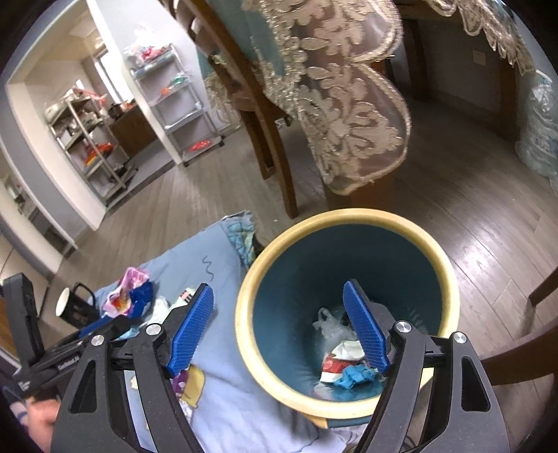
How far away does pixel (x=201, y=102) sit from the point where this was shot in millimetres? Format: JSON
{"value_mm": 1195}
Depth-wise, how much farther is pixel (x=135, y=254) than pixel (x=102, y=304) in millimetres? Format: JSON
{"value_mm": 551}
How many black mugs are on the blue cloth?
One.
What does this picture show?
A gripper is held above an open round container with litter at the bottom, next to a blue cloth scattered with small items on an indoor floor.
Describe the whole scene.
A black gripper with blue-padded fingers reaches over a round bin with a dark teal inside and a pale yellow rim, which holds some wrappers and crumpled plastic. To its left, a light blue cloth on the wood-look floor has a black mug and assorted wrappers on it. Behind them are wooden furniture draped with a lacy cloth, a doorway and metal shelving.
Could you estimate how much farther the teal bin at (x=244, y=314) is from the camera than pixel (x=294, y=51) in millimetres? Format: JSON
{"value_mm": 83}
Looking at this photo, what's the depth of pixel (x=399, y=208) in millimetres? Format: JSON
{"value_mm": 579}
